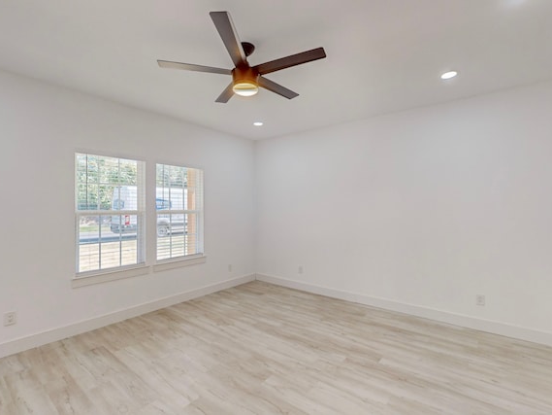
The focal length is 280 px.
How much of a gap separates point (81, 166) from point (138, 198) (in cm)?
77

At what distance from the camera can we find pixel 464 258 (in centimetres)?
341

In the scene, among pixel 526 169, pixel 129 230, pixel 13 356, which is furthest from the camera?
pixel 129 230

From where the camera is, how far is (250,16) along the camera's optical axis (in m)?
1.90

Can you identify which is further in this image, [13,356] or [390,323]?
[390,323]

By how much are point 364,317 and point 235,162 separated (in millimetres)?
3281

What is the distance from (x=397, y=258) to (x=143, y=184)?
3650 mm

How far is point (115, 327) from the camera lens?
10.7 feet

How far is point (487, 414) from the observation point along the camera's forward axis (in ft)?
6.44

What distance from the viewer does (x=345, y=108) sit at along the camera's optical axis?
371 cm

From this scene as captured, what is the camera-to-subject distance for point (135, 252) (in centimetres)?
371

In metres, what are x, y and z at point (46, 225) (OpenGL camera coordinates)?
(-2.46, -0.20, -2.87)

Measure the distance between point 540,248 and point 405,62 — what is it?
2.42 metres

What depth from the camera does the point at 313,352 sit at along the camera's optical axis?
9.06ft

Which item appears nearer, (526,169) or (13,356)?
(13,356)

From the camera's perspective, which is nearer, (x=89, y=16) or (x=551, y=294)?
(x=89, y=16)

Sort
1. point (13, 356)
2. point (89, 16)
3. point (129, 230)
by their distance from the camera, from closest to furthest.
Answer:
point (89, 16)
point (13, 356)
point (129, 230)

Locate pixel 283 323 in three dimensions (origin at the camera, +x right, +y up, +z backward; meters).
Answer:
(0.09, -1.44, -3.46)

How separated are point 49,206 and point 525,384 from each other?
472 centimetres

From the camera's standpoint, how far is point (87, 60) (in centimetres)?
245

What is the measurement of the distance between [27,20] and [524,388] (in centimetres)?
466

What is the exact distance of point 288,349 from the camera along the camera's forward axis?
2816 millimetres

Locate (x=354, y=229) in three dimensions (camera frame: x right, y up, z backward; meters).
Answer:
(1.20, -0.34, -4.26)
